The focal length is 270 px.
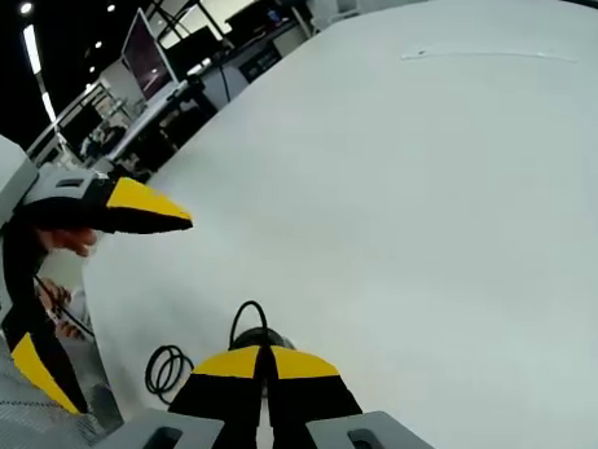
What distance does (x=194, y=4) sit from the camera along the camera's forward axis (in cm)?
273.1

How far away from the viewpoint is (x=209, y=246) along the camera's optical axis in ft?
0.859

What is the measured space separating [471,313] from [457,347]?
1.9 centimetres

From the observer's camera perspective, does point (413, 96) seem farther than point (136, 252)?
No

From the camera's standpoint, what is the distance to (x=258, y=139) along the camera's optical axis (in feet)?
1.250

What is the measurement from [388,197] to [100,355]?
338mm

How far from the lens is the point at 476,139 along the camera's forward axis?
7.31 inches

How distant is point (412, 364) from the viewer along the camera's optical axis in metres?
0.117

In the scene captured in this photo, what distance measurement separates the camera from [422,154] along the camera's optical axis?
206 mm

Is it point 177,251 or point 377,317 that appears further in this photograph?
point 177,251

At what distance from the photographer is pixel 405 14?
55.0cm

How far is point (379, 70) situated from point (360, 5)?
5.747ft

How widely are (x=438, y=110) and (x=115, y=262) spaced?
1.561 ft

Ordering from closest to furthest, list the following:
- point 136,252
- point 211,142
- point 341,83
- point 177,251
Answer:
point 177,251 < point 136,252 < point 341,83 < point 211,142

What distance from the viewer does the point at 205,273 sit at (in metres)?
0.237

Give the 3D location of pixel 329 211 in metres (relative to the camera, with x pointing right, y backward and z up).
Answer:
(0.024, -0.216, 0.010)

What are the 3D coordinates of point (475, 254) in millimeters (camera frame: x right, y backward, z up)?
(104, -135, -18)
